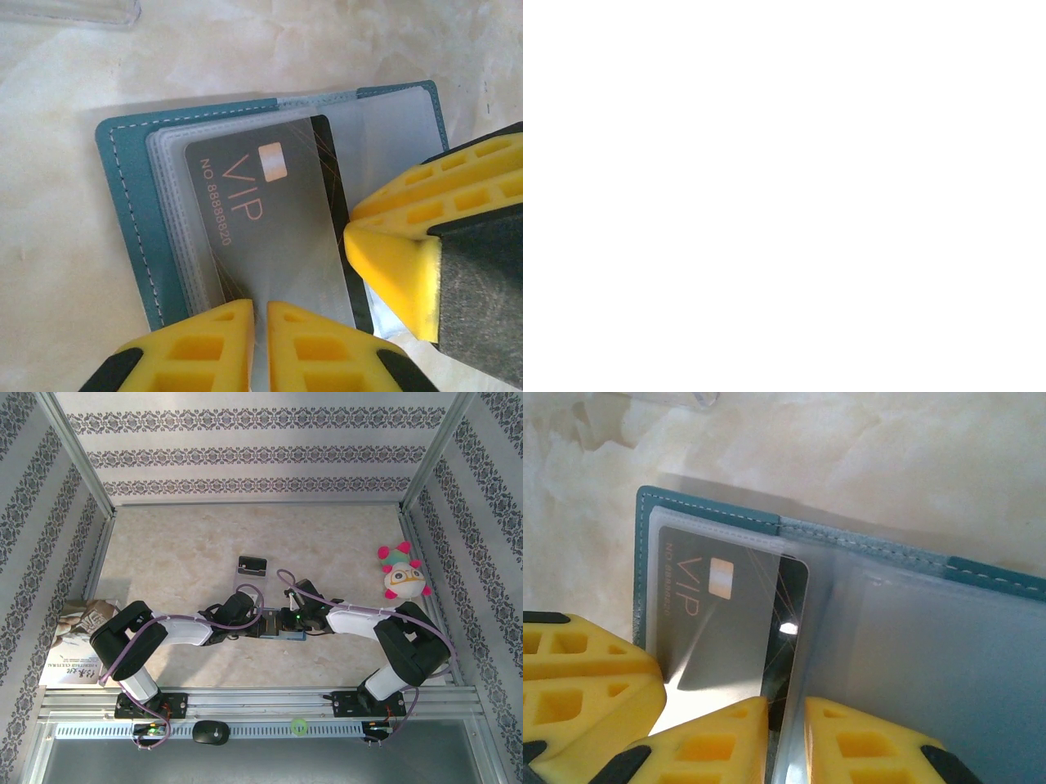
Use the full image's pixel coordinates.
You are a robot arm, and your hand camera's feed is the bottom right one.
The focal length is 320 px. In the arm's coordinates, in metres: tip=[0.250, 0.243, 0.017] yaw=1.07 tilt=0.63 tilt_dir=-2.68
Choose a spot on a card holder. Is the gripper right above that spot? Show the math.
Card holder: pixel (988, 576)
Where the gripper would land: (787, 712)
Gap right in the image ≈ 0.048 m
Gap up in the image ≈ 0.041 m
Image right, in the arm's axes = (cos(yaw), sin(yaw)) = (cos(1.07), sin(1.07)) = (0.480, 0.877)
Image up, in the arm's axes = (-sin(yaw), cos(yaw)) = (-0.877, 0.480)
Move = gap right × image right + gap up × image up = 0.048 × (0.480, 0.877) + 0.041 × (-0.877, 0.480) = (-0.013, 0.062) m
Target = tip + move = (0.250, 0.243) + (-0.013, 0.062) = (0.237, 0.305) m
Length of the move = √((-0.013)² + 0.062²) = 0.063 m
Lined up (within 0.02 m)? 0.063 ≥ 0.02, so no
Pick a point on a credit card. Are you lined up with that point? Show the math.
Credit card: pixel (715, 629)
Where the gripper would land: (787, 712)
Gap right in the image ≈ -0.025 m
Gap up in the image ≈ 0.023 m
Image right, in the arm's axes = (cos(yaw), sin(yaw)) = (cos(1.07), sin(1.07)) = (0.480, 0.877)
Image up, in the arm's axes = (-sin(yaw), cos(yaw)) = (-0.877, 0.480)
Move = gap right × image right + gap up × image up = -0.025 × (0.480, 0.877) + 0.023 × (-0.877, 0.480) = (-0.032, -0.011) m
Target = tip + move = (0.250, 0.243) + (-0.032, -0.011) = (0.218, 0.232) m
Length of the move = √((-0.032)² + (-0.011)²) = 0.034 m
Lined up (within 0.02 m)? 0.034 ≥ 0.02, so no
